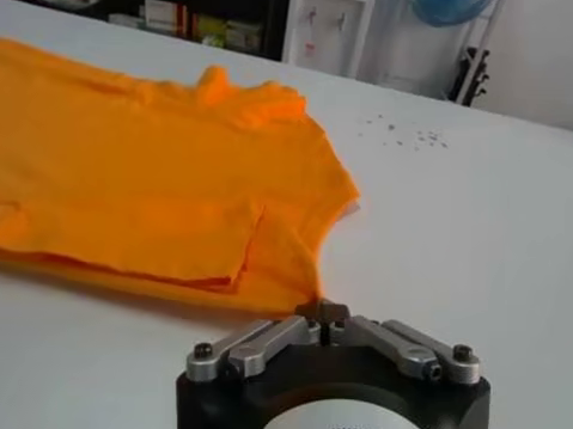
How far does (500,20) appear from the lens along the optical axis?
1.653 metres

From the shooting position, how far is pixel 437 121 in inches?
21.54

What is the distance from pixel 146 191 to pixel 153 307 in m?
0.115

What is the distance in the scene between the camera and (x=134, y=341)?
0.722 ft

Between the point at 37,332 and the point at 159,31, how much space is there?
1835mm

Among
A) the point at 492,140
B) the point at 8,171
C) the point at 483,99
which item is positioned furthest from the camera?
the point at 483,99

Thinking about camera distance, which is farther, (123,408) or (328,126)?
(328,126)

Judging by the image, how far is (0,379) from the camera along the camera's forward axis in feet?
0.637

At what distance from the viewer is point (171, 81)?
1.518 ft

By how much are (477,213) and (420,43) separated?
1.646 meters

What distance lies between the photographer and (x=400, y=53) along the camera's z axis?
5.910 ft

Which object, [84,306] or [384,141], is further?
[384,141]

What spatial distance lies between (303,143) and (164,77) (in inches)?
9.23

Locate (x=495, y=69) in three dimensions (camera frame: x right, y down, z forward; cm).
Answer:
(97.2, -67.1, 177.2)

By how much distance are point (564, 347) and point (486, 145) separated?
315 mm

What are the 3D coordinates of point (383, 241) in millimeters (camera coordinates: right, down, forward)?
(80, 23, 320)

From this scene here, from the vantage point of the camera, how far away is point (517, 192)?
42.0cm

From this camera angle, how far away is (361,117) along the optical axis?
0.512m

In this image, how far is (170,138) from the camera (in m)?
0.387

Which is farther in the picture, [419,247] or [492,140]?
[492,140]

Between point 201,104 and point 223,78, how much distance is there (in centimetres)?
5.7

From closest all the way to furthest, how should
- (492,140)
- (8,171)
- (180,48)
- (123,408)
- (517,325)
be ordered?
1. (123,408)
2. (517,325)
3. (8,171)
4. (492,140)
5. (180,48)

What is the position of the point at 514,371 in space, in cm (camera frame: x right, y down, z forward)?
(14.4, 9.9, 24.0)
